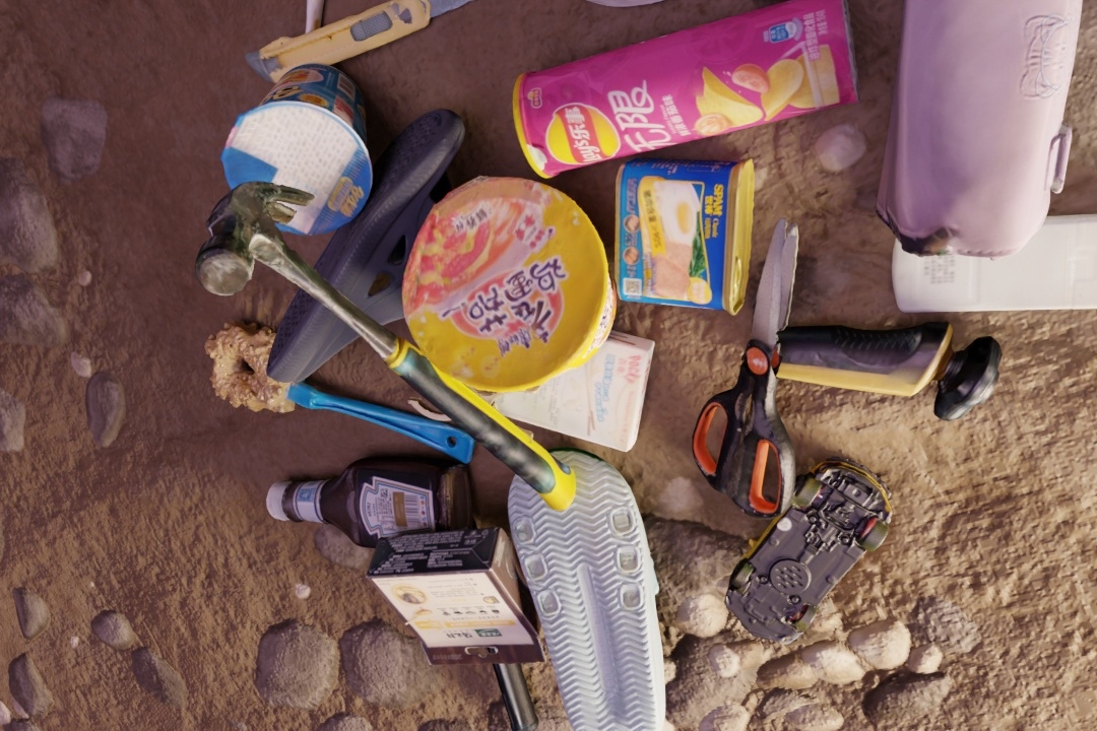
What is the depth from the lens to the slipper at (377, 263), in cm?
70.9
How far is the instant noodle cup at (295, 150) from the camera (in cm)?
66.5
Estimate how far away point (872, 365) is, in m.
0.597
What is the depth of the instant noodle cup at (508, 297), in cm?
64.3
